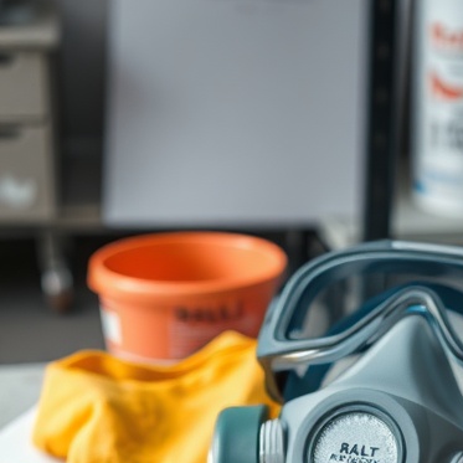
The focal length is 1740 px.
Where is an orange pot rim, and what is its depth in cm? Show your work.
Pixel: (186, 286)
Edge pixels: (87, 274), (286, 260)
Apparent size = √((286 − 87)² + (274 − 260)²) = 199 px
True size ≈ 13.4 cm
Depth = focal length × true size ÷ apparent size = 1740 × 13.4 ÷ 199 = 117.2 cm
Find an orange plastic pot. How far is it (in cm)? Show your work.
Pixel: (181, 291)
Edge pixels: (99, 305), (286, 267)
Apparent size = √((286 − 99)² + (305 − 267)²) = 191 px
True size ≈ 12.7 cm
Depth = focal length × true size ÷ apparent size = 1740 × 12.7 ÷ 191 = 115.7 cm
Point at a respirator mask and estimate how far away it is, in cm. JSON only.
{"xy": [402, 411], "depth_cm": 90.5}
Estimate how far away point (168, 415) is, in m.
1.04
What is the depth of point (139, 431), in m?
1.02
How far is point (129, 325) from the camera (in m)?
1.16
